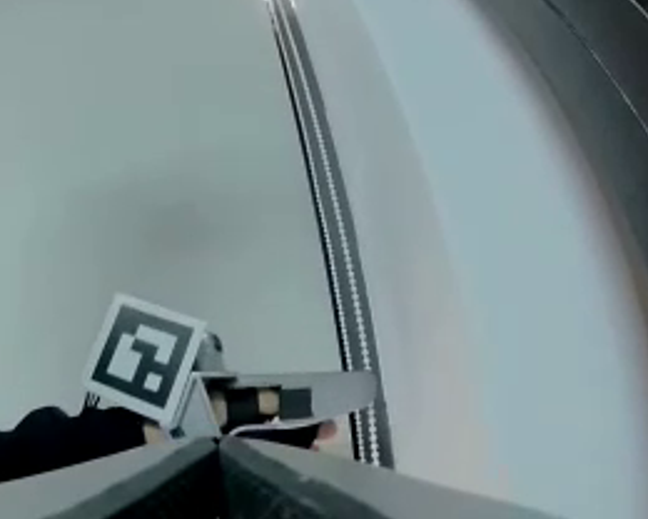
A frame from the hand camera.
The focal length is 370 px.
i need the depth for the surface at x=90, y=175
Use cm. Number only.
48.5
What's the distance from my viewpoint to the surface at x=88, y=103? Use cm. Number only.
52.3
What's the z-distance of the surface at x=18, y=330 from the camera? Use cm. Number only.
41.8
Which of the surface at x=143, y=78 and the surface at x=447, y=123 is the camera farther from?
surface at x=143, y=78
